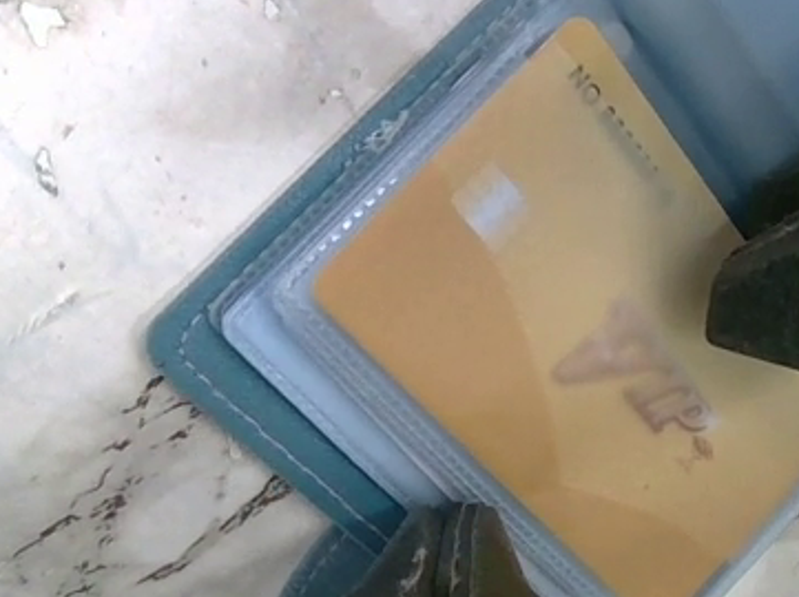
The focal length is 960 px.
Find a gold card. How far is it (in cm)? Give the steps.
Location: (514, 288)
Opposite edges: (479, 462), (724, 216)
Size in the image = sqrt((724 - 479)**2 + (462 - 216)**2) = 347 px
Actual size ~ 5.3 cm
Depth = focal length * actual size / size in the image = 960 * 5.3 / 347 = 14.7 cm
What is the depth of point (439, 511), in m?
0.137
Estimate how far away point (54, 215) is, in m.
0.124
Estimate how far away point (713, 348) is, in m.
0.153
